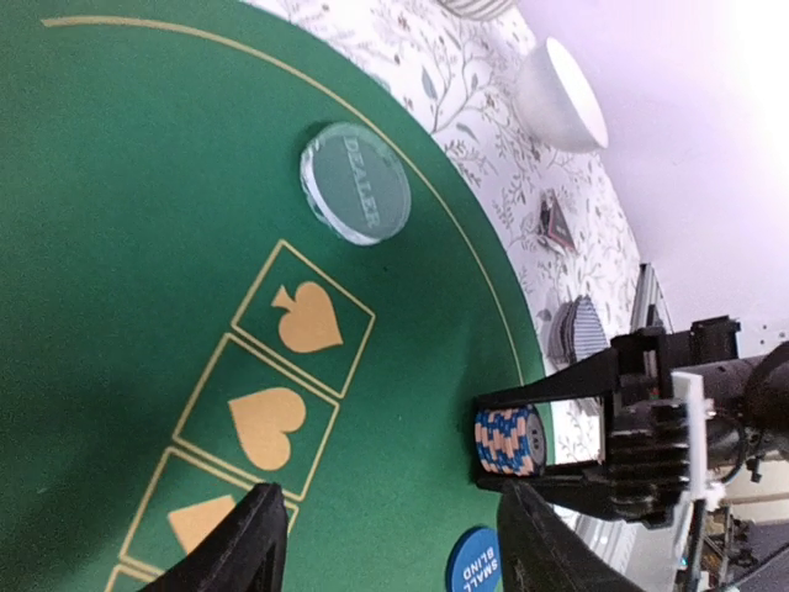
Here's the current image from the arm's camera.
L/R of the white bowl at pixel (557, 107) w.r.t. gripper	Right
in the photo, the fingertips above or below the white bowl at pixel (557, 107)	Below
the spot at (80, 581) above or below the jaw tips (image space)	Below
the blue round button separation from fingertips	14.6 centimeters
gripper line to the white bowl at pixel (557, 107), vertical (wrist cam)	Up 9.2 centimeters
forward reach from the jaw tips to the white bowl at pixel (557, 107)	29.4 centimeters
